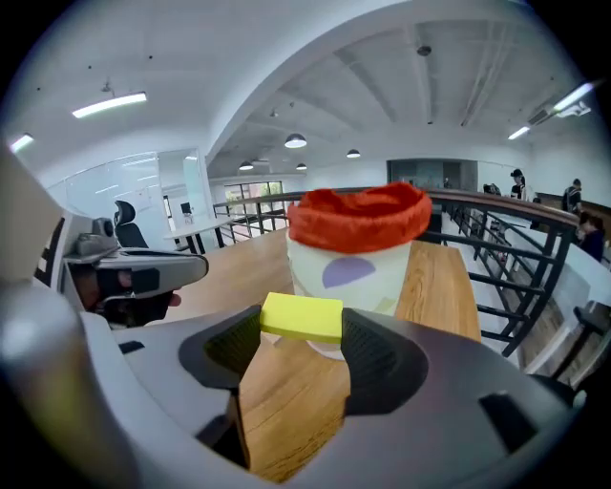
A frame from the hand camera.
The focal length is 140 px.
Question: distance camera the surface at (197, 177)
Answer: About 113.7 inches

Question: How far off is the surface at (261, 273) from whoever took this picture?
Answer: About 18.8 inches

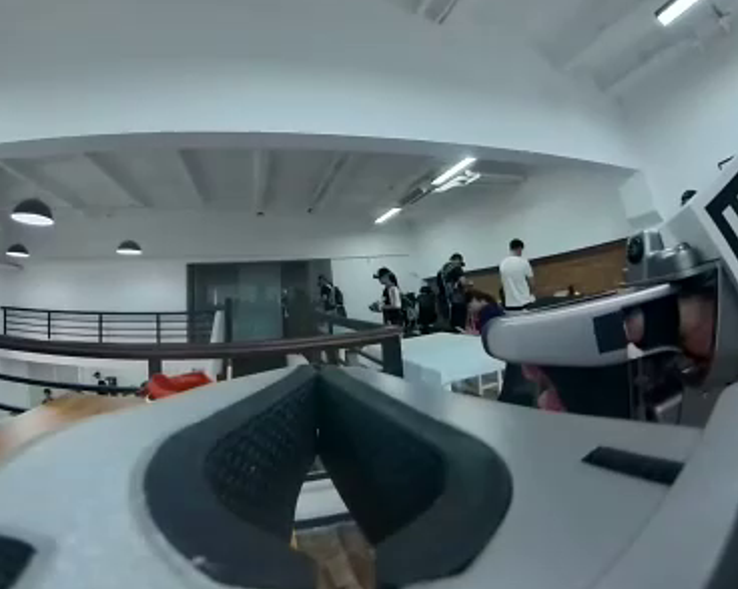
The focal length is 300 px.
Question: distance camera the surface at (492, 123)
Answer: About 83.5 inches

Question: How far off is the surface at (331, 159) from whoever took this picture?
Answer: About 195.4 inches

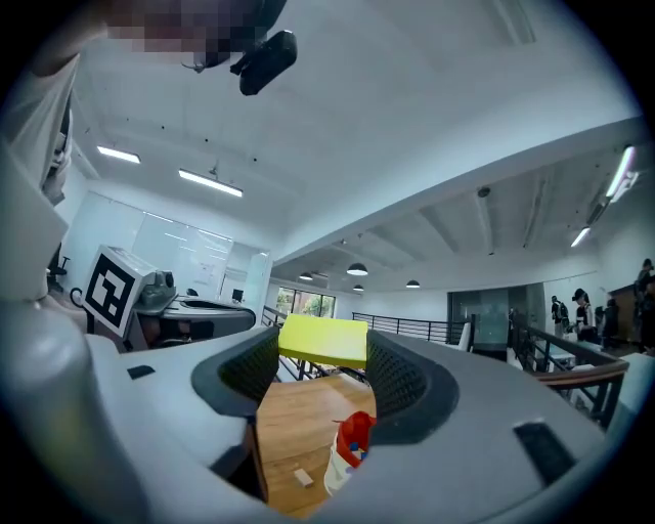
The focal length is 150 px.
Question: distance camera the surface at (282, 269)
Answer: About 275.0 inches

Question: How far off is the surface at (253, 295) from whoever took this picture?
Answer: About 150.8 inches

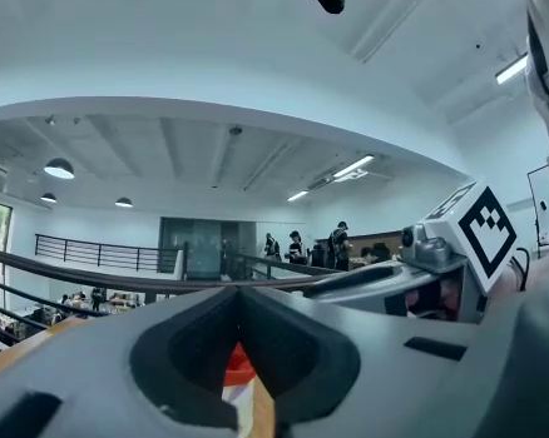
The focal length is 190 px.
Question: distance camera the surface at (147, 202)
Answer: About 208.5 inches

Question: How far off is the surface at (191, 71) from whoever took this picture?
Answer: About 42.7 inches

